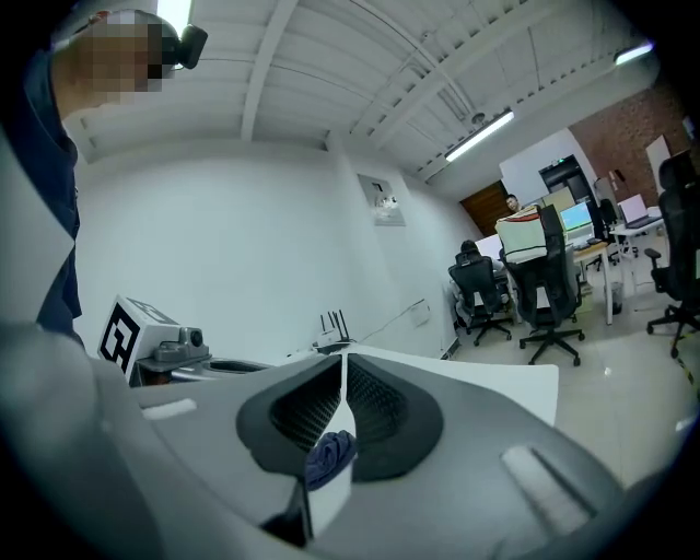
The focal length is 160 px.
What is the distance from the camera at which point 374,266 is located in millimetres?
1369

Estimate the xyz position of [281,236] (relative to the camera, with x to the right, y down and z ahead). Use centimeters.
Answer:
(-49.7, -28.3, 116.7)

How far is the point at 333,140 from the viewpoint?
1562 millimetres

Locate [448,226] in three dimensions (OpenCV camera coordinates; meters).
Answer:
(1.928, -0.917, 2.819)

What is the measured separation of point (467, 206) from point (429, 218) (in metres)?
2.857

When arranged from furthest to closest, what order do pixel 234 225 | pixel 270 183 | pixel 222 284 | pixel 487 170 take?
pixel 487 170, pixel 270 183, pixel 234 225, pixel 222 284

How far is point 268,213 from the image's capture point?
3.775 ft

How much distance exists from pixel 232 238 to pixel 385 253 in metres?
1.179

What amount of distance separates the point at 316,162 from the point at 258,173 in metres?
0.636

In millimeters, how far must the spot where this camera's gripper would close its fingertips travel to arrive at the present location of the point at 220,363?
141

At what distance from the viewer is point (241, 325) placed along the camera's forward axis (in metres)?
0.897

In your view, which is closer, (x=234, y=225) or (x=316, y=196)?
(x=234, y=225)

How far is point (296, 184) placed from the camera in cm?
133.9

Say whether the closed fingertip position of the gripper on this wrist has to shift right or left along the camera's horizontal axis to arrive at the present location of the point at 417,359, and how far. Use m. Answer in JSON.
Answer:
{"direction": "right", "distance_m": 0.270}

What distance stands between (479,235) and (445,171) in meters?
2.442

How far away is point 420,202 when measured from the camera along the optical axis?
8.042 ft

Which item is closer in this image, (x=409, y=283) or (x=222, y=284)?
(x=222, y=284)

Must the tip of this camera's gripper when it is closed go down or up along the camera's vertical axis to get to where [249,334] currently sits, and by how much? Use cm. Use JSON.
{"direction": "down", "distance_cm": 31.8}

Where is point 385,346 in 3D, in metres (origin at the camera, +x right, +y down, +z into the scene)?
(0.278, 0.535, 1.163)

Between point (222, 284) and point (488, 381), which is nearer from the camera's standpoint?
point (488, 381)

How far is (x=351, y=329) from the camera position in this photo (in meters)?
1.272

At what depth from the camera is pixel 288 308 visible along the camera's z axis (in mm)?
1077

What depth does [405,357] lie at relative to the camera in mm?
615

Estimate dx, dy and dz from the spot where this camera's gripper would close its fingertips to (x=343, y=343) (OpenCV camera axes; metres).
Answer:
(-0.019, 0.355, 0.824)

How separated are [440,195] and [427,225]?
1534 mm

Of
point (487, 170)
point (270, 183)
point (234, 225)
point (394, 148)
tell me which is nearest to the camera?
point (234, 225)

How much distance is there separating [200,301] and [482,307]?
2.400 m
